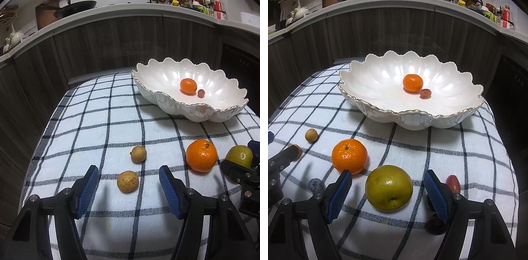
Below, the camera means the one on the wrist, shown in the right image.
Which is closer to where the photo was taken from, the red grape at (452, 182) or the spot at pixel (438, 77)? The red grape at (452, 182)
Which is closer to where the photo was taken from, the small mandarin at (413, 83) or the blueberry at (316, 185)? The blueberry
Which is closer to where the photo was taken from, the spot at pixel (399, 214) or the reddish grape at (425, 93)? The spot at pixel (399, 214)
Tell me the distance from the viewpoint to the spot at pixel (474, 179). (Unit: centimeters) Roughly 14.1 cm
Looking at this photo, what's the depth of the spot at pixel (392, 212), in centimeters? Roughly 11.6 cm
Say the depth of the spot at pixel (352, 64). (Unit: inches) Roughly 9.4 in
